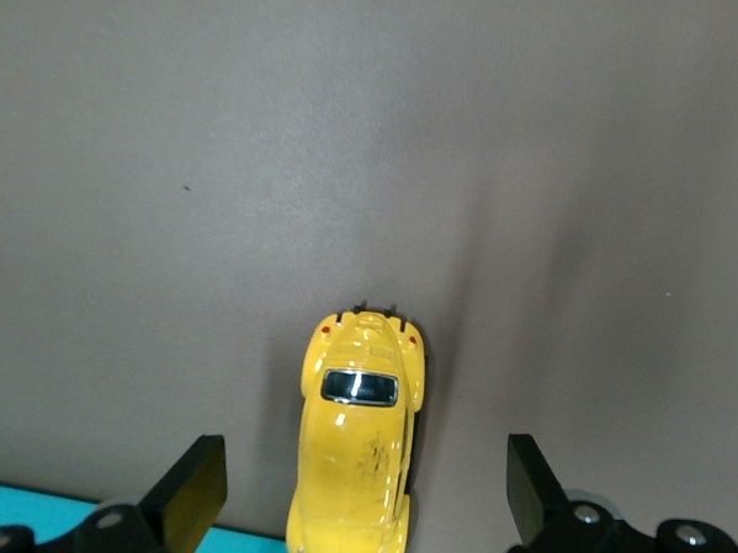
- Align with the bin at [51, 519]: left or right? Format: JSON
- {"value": "left"}
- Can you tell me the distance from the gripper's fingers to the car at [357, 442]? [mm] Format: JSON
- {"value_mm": 5}
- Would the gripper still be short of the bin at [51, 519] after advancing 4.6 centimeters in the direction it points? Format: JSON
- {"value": false}
